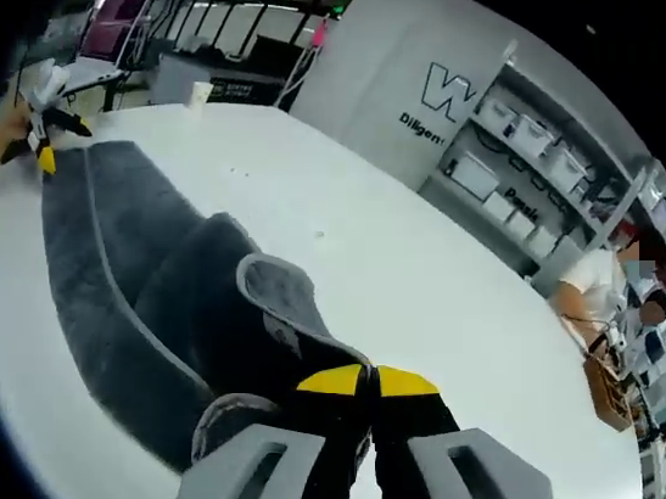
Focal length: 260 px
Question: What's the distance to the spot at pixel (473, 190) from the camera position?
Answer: Depth: 1871 mm.

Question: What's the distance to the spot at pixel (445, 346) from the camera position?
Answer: Depth: 345 mm.

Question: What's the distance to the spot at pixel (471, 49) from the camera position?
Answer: Depth: 1614 mm.

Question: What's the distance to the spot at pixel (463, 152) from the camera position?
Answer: Depth: 1808 mm.

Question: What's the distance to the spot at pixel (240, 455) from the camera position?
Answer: Depth: 51 mm.

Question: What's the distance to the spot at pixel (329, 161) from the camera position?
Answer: Depth: 723 mm.

